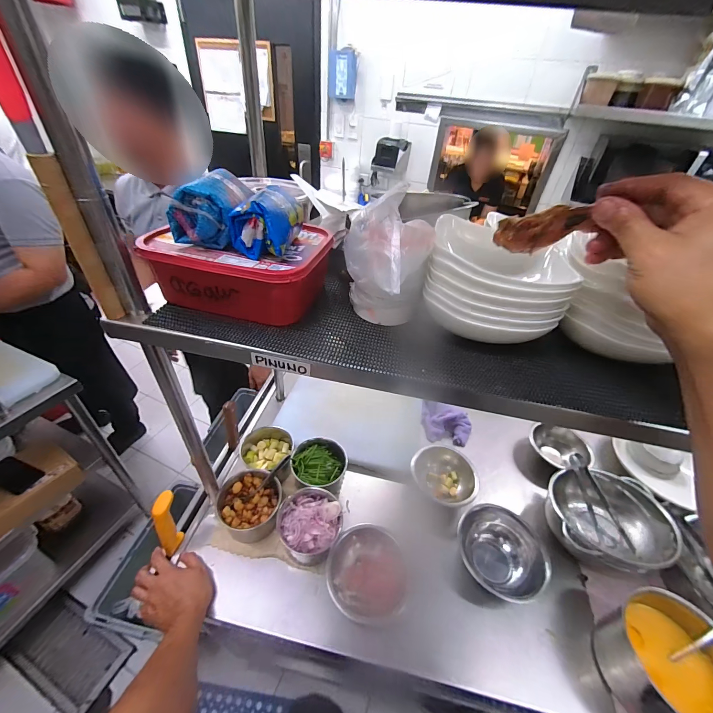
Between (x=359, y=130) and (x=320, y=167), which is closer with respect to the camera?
(x=359, y=130)

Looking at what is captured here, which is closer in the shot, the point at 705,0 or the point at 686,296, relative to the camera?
the point at 686,296

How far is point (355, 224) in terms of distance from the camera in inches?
12.36

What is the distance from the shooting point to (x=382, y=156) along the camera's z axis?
1.960m

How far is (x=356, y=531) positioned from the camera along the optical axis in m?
0.646

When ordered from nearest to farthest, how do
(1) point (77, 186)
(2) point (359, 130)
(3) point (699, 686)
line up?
(1) point (77, 186) → (3) point (699, 686) → (2) point (359, 130)

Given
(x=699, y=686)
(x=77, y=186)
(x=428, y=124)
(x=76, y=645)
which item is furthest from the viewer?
(x=428, y=124)

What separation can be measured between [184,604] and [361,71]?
8.722ft

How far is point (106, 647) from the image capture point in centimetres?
116.7

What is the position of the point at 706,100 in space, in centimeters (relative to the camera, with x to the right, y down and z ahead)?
(144.5, -106.0, 130.0)

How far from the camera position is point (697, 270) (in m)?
0.218

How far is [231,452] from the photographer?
80.8 centimetres

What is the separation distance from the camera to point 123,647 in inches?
46.15

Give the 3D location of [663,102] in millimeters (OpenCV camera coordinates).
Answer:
(1309, -1085, 1341)

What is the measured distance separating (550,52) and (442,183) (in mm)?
815

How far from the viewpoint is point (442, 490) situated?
76.2 centimetres

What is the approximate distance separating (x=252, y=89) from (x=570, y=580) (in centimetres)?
110.4

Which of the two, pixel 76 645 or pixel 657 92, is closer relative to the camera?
pixel 76 645

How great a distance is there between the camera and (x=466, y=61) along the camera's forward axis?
1.773m

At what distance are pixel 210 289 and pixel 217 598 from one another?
1.906ft

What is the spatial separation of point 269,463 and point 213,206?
579 mm

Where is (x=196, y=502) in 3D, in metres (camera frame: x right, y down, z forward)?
(-0.359, 0.328, 0.706)

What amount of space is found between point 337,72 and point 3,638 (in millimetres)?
3101
